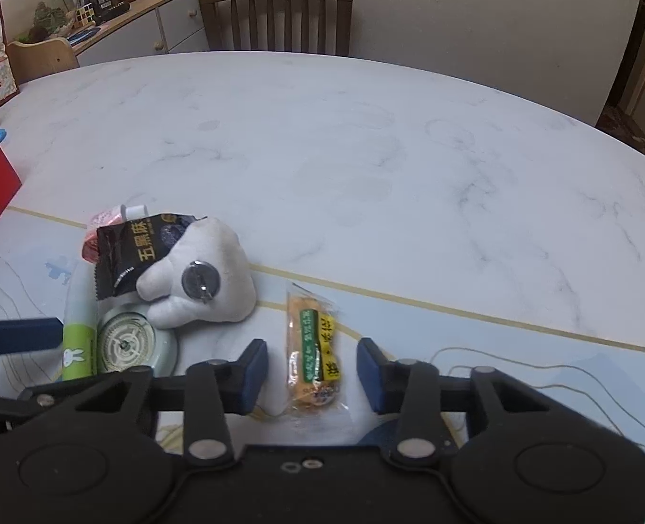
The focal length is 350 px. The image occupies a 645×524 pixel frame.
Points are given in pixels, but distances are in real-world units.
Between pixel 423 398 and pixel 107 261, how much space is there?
16.3cm

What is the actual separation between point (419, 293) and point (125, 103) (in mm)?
375

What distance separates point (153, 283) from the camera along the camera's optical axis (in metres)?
0.151

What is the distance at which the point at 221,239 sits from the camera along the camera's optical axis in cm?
16.2

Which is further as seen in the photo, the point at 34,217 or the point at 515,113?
the point at 515,113

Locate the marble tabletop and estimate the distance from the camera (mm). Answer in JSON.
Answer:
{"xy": [368, 154], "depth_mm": 259}

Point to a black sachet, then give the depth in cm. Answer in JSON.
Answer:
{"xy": [135, 248], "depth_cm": 16.2}

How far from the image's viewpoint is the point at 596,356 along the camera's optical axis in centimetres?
16.0

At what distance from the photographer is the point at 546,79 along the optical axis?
814mm

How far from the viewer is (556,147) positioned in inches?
10.86

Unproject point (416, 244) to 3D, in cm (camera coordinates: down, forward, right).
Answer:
(-1.1, 20.9, 5.7)

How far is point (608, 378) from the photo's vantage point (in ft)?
0.495

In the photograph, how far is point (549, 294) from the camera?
18.6 centimetres

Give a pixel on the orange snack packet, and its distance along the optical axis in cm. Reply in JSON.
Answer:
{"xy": [314, 353], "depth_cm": 15.4}

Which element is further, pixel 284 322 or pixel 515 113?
pixel 515 113

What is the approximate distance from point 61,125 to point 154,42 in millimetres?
512

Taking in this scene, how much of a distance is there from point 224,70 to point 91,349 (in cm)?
34.3

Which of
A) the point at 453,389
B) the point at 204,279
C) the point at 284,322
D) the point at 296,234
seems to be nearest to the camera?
the point at 453,389

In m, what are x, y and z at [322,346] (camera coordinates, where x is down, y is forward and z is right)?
(0.038, 0.156, 0.000)

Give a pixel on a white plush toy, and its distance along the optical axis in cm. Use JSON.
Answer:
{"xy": [201, 282], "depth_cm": 15.5}

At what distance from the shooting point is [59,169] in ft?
0.887
